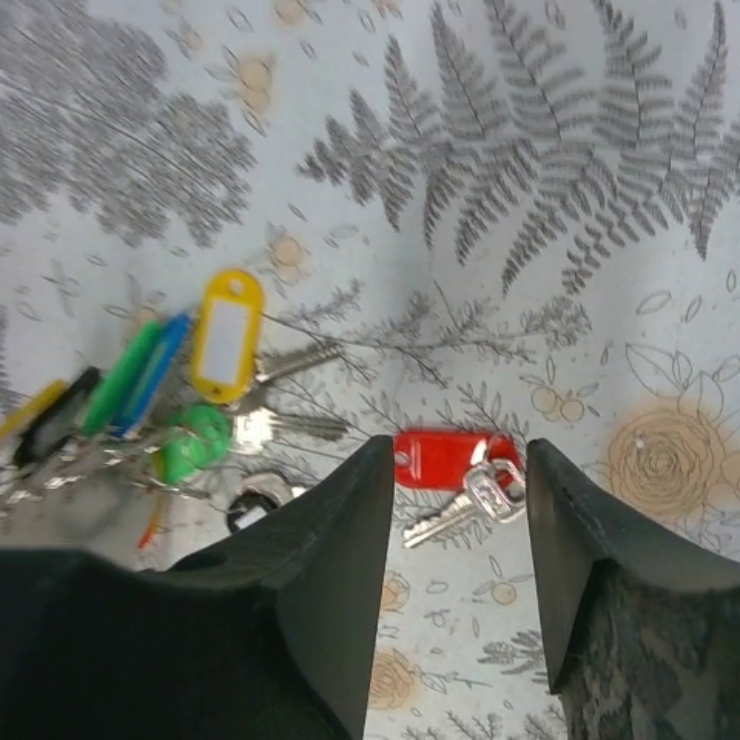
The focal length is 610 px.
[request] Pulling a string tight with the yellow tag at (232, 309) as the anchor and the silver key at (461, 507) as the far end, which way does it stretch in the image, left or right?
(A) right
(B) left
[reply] (A) right
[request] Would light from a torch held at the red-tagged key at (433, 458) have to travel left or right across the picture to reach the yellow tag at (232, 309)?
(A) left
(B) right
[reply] (A) left
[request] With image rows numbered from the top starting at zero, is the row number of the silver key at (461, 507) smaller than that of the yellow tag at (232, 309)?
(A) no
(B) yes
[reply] (A) no
